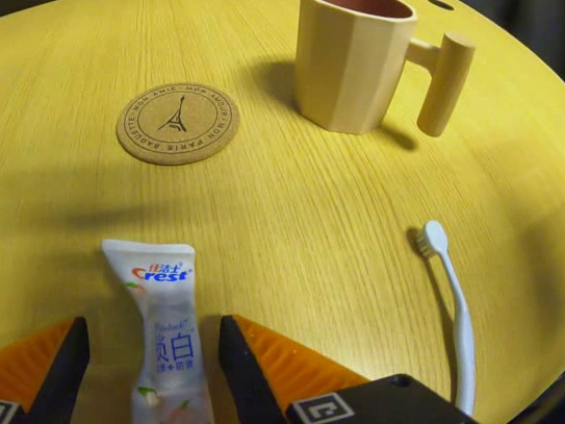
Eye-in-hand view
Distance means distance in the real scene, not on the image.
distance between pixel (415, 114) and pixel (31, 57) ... 40.2cm.
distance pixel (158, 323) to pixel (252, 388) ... 5.7cm.
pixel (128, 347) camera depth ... 13.7cm.
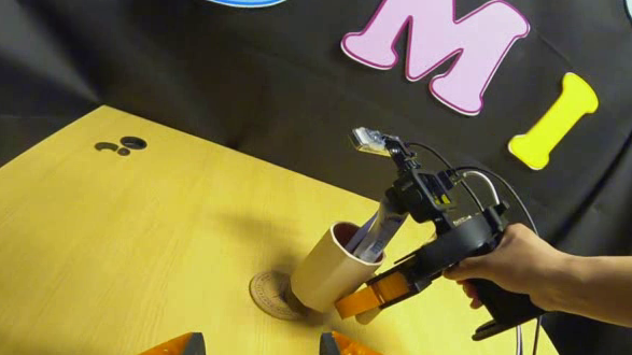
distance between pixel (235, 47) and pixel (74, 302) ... 54.6cm.
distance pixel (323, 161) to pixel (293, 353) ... 50.8cm.
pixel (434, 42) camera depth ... 61.7cm.
